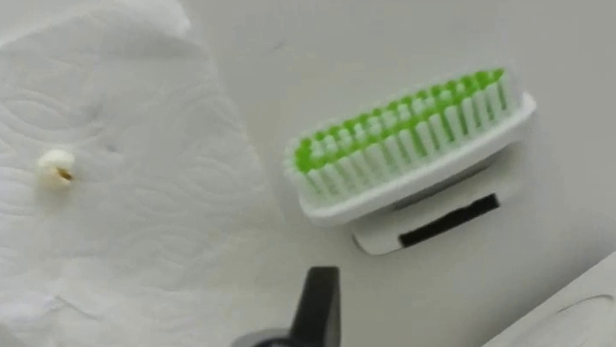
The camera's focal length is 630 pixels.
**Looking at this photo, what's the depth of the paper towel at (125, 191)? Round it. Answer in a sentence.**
From the viewpoint of this photo, the paper towel at (125, 191) is 29 centimeters away.

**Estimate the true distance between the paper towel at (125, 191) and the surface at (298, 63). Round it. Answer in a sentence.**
Measured in 3D, the distance from the paper towel at (125, 191) to the surface at (298, 63) is 10 centimeters.

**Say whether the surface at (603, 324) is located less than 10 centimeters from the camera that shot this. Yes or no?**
No

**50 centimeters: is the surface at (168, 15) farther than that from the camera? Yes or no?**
No

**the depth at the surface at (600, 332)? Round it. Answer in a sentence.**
The distance between the lens and the surface at (600, 332) is 25 centimeters.

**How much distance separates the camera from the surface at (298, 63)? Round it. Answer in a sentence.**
The surface at (298, 63) has a depth from the camera of 27 centimeters.

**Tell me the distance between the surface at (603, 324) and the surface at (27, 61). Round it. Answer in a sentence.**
The actual distance between the surface at (603, 324) and the surface at (27, 61) is close to 26 centimeters.

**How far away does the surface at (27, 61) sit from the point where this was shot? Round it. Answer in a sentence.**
The depth of the surface at (27, 61) is 27 centimeters.

